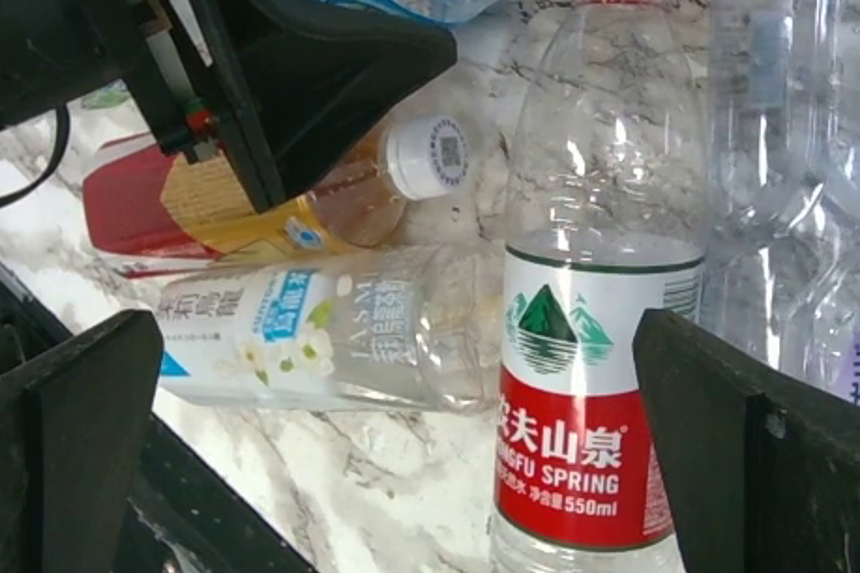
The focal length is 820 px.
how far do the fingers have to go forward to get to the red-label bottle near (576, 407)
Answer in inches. 1.3 in.
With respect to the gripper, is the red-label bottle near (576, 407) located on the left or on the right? Right.
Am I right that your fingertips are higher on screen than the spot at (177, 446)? Yes.
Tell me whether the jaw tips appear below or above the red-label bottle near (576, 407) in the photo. Above.
